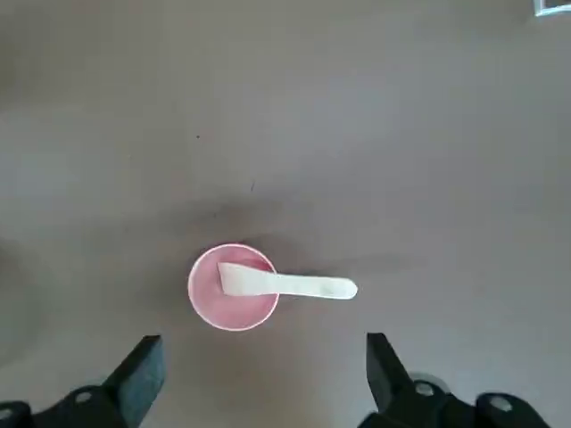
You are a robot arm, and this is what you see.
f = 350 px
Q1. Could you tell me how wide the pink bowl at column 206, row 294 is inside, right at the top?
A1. Around 107 mm

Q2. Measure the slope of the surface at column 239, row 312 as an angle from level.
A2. Around 58°

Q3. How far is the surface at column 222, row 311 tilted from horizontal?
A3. Around 62°

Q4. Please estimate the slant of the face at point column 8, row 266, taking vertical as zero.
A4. Around 90°

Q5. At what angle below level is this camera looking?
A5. Around 81°

